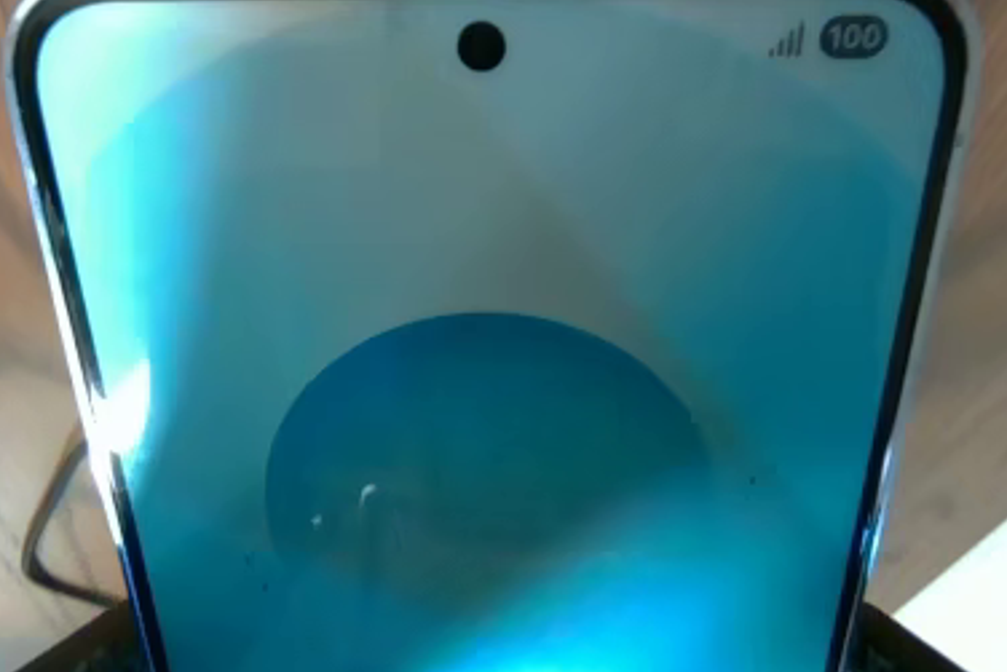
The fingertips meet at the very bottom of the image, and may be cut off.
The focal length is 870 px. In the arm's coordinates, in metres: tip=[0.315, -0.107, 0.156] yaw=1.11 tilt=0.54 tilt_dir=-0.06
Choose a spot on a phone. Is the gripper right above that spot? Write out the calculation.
Phone: at (491, 218)
Where the gripper would land: (474, 657)
Gap right in the picture ≈ 0.005 m
Gap up in the picture ≈ 0.047 m
Picture right, in the arm's axes = (cos(yaw), sin(yaw)) = (cos(1.11), sin(1.11)) = (0.445, 0.896)
Picture up, in the arm's axes = (-sin(yaw), cos(yaw)) = (-0.896, 0.445)
Move = gap right × picture right + gap up × picture up = 0.005 × (0.445, 0.896) + 0.047 × (-0.896, 0.445) = (-0.040, 0.025) m
Goal = tip + move = (0.315, -0.107) + (-0.040, 0.025) = (0.275, -0.082) m
Distance to move = √((-0.040)² + 0.025²) = 0.047 m
Lined up (within 0.02 m)? 0.047 ≥ 0.02, so no
